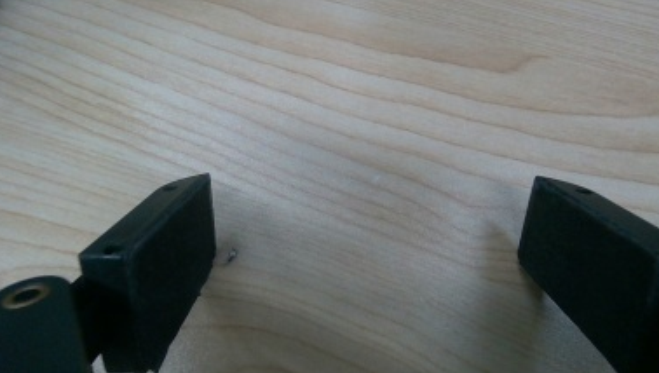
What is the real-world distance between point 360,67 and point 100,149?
0.292 feet

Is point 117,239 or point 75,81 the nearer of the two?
point 117,239

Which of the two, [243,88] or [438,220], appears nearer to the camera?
[438,220]

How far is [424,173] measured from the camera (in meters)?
0.113

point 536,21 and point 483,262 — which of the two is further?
point 536,21

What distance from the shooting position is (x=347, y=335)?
0.096m

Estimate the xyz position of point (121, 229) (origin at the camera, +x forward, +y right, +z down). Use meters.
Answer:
(0.065, -0.036, 0.007)

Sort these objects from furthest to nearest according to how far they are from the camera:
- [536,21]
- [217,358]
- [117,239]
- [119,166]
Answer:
[536,21], [119,166], [217,358], [117,239]

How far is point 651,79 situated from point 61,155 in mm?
196

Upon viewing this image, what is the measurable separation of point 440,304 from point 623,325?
4.1cm

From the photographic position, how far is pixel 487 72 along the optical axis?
0.425 feet

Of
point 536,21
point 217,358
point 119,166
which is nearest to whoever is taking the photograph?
point 217,358

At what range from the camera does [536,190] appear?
85mm

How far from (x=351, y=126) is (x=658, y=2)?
0.132 metres

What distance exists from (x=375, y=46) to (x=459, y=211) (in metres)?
0.067

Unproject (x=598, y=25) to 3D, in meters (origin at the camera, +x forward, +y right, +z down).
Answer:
(0.139, 0.100, -0.060)

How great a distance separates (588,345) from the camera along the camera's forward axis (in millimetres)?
94

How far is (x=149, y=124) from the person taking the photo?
12.2 centimetres

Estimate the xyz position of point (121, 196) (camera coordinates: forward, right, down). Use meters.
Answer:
(0.112, -0.062, 0.003)

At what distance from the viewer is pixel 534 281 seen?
0.101 meters

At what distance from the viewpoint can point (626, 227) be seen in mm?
65

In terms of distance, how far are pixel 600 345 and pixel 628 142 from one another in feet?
0.260

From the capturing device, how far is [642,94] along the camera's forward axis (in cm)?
12.5
